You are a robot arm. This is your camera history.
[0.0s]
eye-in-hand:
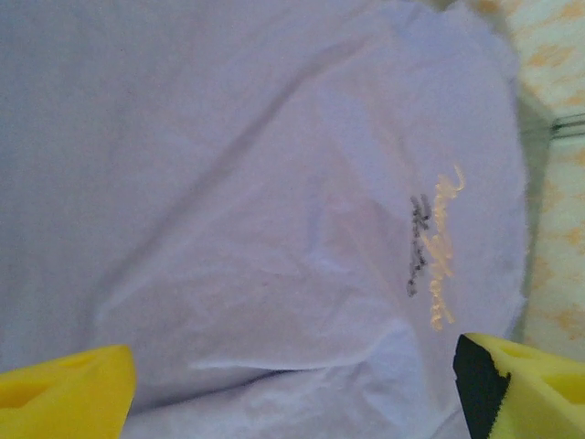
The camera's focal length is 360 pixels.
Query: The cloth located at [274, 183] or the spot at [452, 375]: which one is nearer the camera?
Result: the cloth located at [274, 183]
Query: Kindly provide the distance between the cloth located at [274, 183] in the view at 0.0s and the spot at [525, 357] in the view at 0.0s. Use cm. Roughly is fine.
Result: approximately 24 cm
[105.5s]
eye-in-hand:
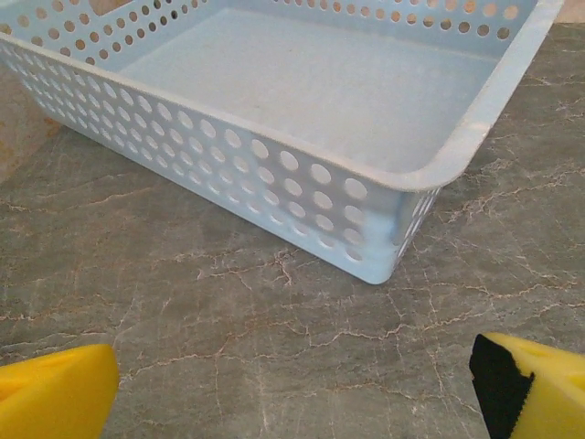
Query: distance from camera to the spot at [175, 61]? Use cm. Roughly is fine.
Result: approximately 35 cm
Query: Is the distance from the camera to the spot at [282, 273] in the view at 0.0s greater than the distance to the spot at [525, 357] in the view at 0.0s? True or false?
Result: true
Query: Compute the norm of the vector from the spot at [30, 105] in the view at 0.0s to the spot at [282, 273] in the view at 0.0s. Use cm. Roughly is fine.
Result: approximately 21 cm
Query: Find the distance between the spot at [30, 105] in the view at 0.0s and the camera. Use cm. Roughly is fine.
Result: approximately 20 cm
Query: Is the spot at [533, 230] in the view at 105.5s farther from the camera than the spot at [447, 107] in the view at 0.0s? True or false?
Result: false
